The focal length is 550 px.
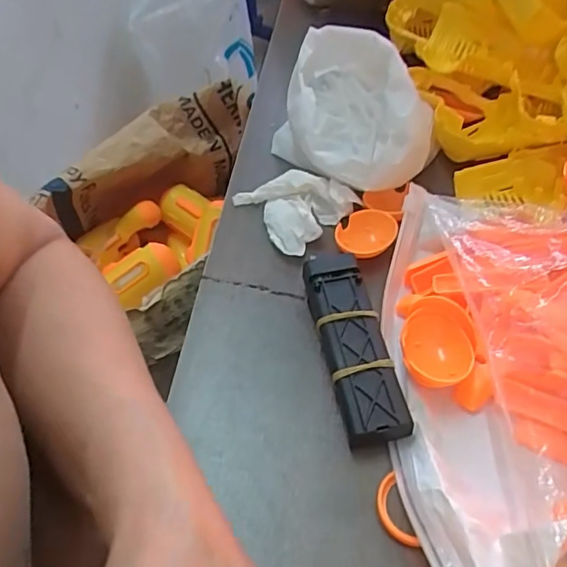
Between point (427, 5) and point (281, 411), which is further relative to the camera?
point (427, 5)

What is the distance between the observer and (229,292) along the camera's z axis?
0.341m

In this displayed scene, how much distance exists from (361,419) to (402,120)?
0.202m

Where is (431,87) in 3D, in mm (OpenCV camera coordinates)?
(126, -168, 469)

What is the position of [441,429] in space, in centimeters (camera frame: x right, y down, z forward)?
(8.2, 7.6, 28.3)

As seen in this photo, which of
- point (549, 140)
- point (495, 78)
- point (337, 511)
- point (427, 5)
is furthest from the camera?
point (427, 5)

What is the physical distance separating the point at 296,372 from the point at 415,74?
30.7cm

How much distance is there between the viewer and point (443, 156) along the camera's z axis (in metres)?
0.430

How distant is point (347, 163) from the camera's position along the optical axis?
37.2cm

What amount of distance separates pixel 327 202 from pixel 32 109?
976 mm

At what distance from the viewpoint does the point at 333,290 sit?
1.026 feet

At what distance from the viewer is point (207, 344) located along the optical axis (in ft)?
1.037

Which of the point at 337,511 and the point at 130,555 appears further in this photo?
the point at 337,511

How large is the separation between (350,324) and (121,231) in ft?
1.647

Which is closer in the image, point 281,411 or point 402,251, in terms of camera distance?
point 281,411

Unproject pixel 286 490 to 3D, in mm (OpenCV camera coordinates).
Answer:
(1, 97, 258)

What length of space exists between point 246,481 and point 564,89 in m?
0.352

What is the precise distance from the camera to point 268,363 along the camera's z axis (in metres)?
0.307

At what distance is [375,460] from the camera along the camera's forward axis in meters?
0.271

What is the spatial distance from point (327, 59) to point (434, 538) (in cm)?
34.8

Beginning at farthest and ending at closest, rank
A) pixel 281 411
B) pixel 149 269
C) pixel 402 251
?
pixel 149 269 → pixel 402 251 → pixel 281 411

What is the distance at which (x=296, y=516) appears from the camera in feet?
0.820

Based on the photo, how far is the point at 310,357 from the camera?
31.3 cm
